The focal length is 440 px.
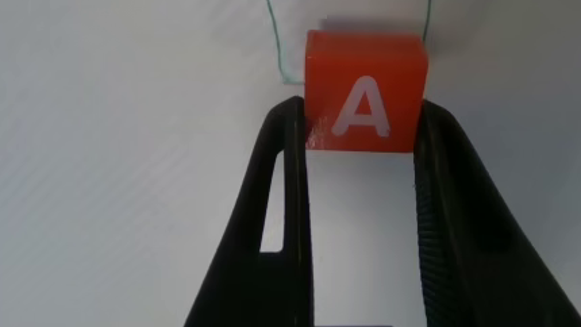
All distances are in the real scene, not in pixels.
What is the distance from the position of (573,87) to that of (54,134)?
0.176 m

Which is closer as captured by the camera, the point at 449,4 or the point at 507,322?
the point at 507,322

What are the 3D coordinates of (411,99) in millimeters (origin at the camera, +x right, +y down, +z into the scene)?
(31, -16, 109)

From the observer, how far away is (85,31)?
0.442ft

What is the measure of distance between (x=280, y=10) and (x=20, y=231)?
152 millimetres

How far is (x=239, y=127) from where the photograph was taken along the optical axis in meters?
0.151

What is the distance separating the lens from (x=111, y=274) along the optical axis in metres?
0.209

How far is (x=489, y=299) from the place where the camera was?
70mm

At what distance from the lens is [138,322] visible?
0.231 m

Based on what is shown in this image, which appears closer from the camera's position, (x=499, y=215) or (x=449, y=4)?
(x=499, y=215)

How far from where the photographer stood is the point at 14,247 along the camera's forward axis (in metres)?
0.203

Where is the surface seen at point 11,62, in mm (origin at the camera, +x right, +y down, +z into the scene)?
(-90, -33, 144)

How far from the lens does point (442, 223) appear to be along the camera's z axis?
8.4cm

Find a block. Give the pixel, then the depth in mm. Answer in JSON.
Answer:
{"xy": [362, 93], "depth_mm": 109}

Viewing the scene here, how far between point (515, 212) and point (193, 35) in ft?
0.435

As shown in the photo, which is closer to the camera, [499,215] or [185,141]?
[499,215]

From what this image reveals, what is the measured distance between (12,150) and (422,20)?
0.152 metres

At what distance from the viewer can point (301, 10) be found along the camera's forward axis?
12.3 cm
